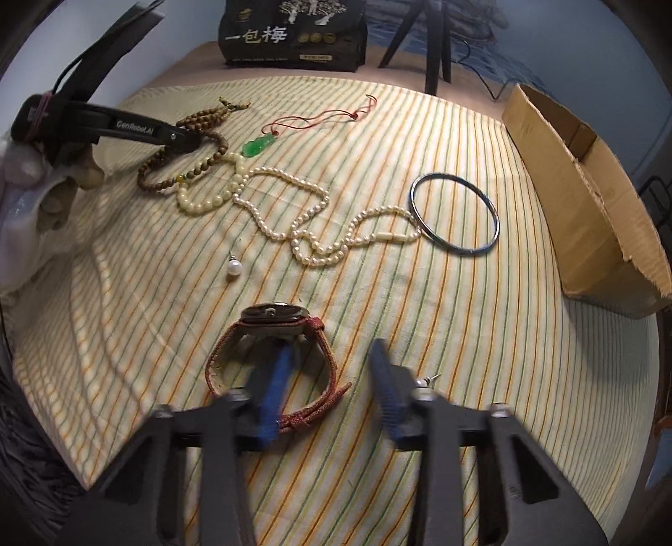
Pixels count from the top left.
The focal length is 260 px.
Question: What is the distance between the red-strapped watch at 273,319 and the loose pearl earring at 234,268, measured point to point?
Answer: 47 millimeters

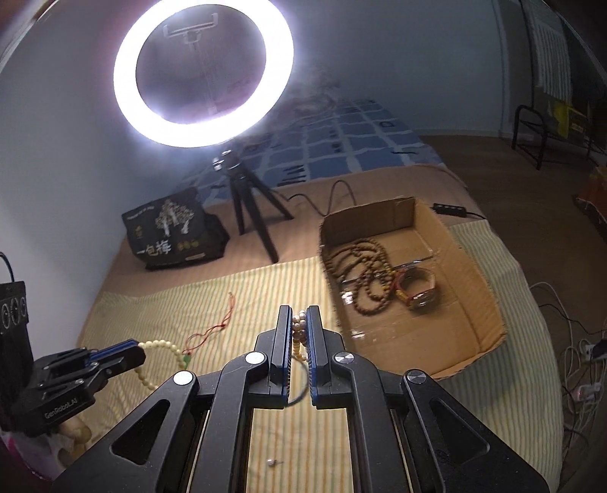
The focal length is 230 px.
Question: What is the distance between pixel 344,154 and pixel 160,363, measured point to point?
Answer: 713 millimeters

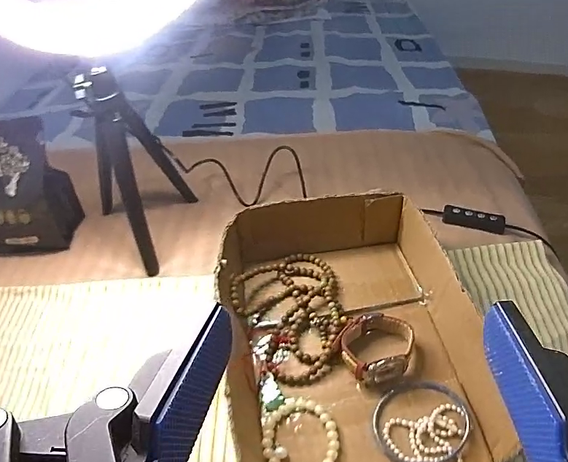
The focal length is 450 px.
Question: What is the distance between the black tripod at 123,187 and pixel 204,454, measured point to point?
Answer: 255 millimeters

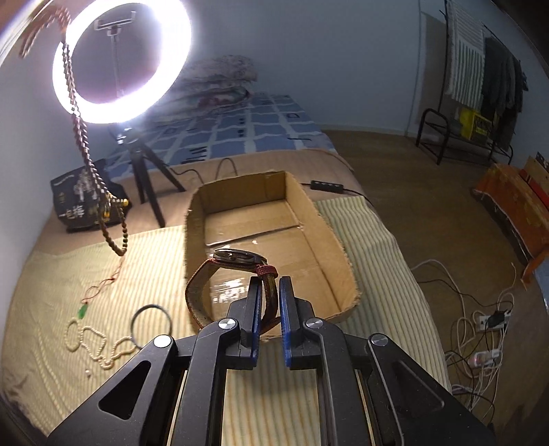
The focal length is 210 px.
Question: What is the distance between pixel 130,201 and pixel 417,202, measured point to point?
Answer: 1190 millimeters

